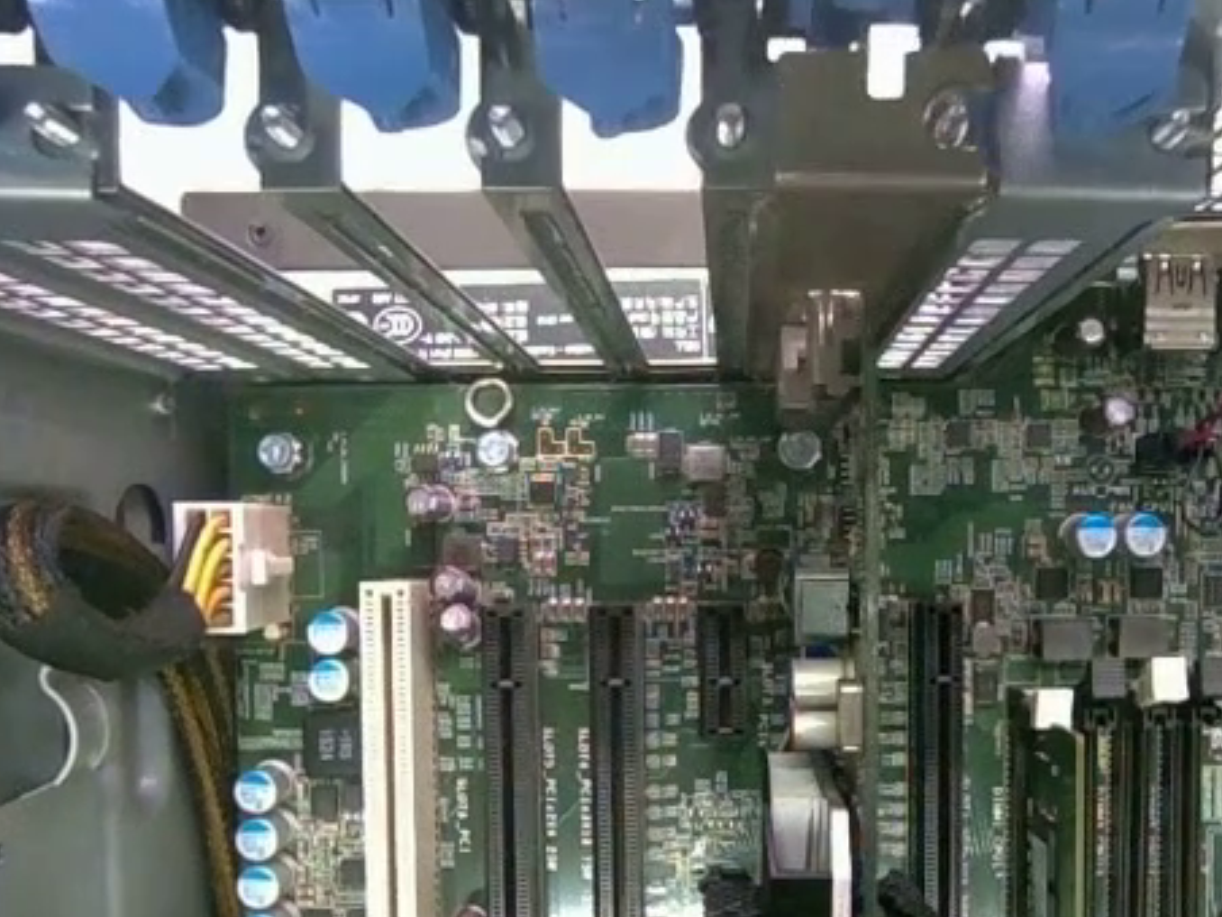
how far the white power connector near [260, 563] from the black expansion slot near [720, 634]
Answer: approximately 8.3 cm
